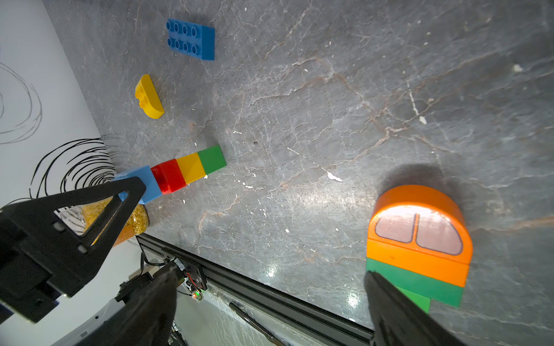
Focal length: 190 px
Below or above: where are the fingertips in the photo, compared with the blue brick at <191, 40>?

below

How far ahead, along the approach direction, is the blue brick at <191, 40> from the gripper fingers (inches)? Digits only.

8.0

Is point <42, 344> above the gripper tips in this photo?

no

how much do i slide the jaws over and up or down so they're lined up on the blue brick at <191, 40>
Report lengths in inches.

left 3.8; up 4.6

